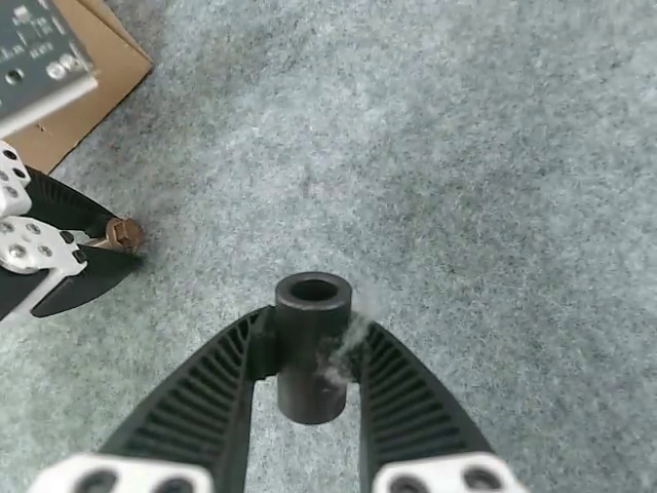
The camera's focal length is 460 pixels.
### What's the depth of the sleeve @ (313,309) in this frame? No need to be exact.
about 113 mm

### Range to the spot at (383,439)? No need to be exact.
about 87 mm

### How much distance lies between the spot at (469,439) and the sleeve @ (313,309), point to point? No need to be exact.
about 46 mm

### What distance separates the spot at (272,336) from the camera? No need to be exact.
about 119 mm

### Let me check the distance from the spot at (229,136) to the spot at (384,76). No need to be exact.
about 86 mm

### Now determine: the spot at (469,439) or the spot at (384,76), which is farther from the camera?
the spot at (384,76)

### Between the spot at (272,336) and the spot at (235,334), how far is it? No need to be exact.
about 9 mm

### The spot at (235,334) — depth? No need to be exact.
about 116 mm

